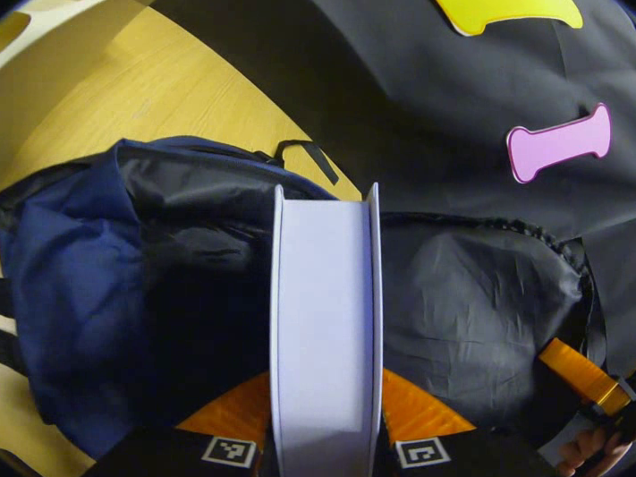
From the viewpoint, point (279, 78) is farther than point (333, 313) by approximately 27.3 centimetres.
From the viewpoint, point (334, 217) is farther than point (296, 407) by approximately 2.9 centimetres.
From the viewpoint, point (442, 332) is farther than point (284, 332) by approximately 4.5 centimetres.
